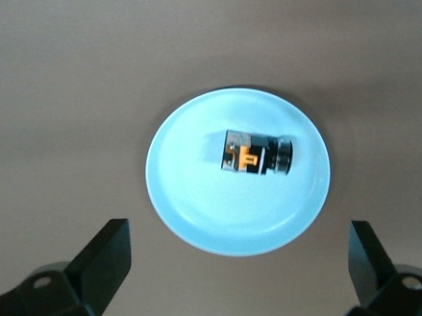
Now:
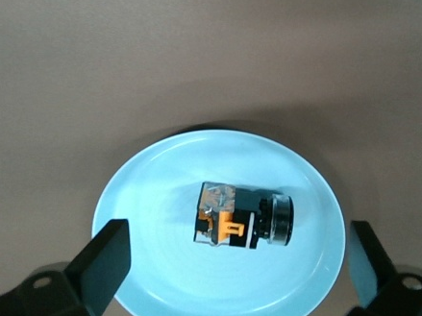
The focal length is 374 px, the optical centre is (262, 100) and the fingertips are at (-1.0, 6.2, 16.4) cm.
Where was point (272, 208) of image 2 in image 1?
[277, 148]
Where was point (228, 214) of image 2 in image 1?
[246, 148]
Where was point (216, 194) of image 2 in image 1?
[237, 137]
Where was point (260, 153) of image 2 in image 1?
[269, 107]
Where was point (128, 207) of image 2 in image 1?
[171, 149]
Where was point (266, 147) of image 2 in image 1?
[274, 103]
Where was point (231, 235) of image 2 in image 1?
[248, 165]
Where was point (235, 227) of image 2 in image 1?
[251, 158]
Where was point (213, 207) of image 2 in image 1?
[236, 143]
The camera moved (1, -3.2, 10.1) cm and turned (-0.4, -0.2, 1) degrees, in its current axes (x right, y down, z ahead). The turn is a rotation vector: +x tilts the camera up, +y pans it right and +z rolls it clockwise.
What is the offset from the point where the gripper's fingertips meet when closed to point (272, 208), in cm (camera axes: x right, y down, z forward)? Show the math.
In image 1: (277, 148)
Lens distortion: small
With the camera's turn undone = (277, 148) rotated by (0.4, 0.2, -1) degrees = (279, 145)
Parallax in y = 145 − 208 = -63 px
Pixels from centre = 145 − 100 = 45 px
Depth = (focal length × move down − pixels from centre × move ahead) / parallax = (374 × (-3.2) − 45 × 10.1) / (-63) = (-1196.8 − 454.5) / (-63) = -1651.3 / (-63) = 26.2 cm
Right of the camera = (x − centre x) × depth / focal length = (272 − 262) × 26.2 / 374 = 0.7 cm
Down from the camera = (y − centre y) × depth / focal length = (208 − 100) × 26.2 / 374 = 7.6 cm
Offset = (right, down, depth) − fingertips = (0.7, 7.6, 26.2) − (-1.0, 6.2, 16.4) = (1.7, 1.4, 9.8) cm
If I closed now, would that point be between the fingertips? no
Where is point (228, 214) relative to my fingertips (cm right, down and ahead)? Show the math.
In image 1: (246, 148)
Lens distortion: small
With the camera's turn undone = (246, 148) rotated by (0.4, 0.2, -1) degrees = (248, 146)
Parallax in y = 146 − 214 = -68 px
Pixels from centre = 146 − 100 = 46 px
Depth = (focal length × move down − pixels from centre × move ahead) / parallax = (374 × (-3.2) − 46 × 10.1) / (-68) = (-1196.8 − 464.6) / (-68) = -1661.4 / (-68) = 24.4 cm
Right of the camera = (x − centre x) × depth / focal length = (228 − 262) × 24.4 / 374 = -2.2 cm
Down from the camera = (y − centre y) × depth / focal length = (214 − 100) × 24.4 / 374 = 7.4 cm
Offset = (right, down, depth) − fingertips = (-2.2, 7.4, 24.4) − (-1.0, 6.2, 16.4) = (-1.2, 1.2, 8.0) cm
If I closed now, would that point be between the fingertips? no
